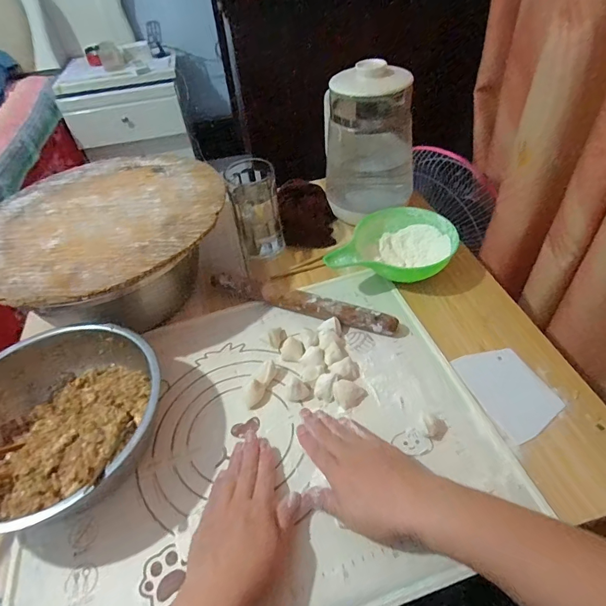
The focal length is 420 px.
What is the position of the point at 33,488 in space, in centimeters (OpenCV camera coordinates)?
(-26.8, 18.4, 41.5)

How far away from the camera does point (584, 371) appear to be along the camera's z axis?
2.304 ft

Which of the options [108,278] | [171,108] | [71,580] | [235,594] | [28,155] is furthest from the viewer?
[171,108]

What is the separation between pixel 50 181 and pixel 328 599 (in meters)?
0.726

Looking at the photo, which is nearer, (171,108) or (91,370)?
(91,370)

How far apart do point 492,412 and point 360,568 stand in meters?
0.219

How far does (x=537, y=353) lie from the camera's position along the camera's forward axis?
1.688 feet

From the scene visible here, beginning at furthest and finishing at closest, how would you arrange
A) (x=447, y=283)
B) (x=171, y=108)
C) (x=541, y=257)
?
(x=171, y=108) > (x=541, y=257) > (x=447, y=283)

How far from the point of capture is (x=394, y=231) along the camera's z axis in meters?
0.670

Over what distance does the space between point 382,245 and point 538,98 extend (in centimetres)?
31.1

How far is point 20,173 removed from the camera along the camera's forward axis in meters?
1.259

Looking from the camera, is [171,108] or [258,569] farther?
[171,108]

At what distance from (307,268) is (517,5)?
56.3cm

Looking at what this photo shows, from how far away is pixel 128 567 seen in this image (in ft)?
1.277

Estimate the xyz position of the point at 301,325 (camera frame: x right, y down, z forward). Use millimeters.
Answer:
(-2, 32, 578)

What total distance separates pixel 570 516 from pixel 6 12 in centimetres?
220.4

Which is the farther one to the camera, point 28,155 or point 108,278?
point 28,155

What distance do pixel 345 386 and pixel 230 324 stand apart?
198 mm

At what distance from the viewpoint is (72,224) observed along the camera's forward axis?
0.577m

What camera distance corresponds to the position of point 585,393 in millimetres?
472

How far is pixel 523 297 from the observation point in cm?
75.3

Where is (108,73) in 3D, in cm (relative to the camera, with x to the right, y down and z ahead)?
(-76.0, -89.9, 163.3)

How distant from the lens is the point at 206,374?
53.9 cm
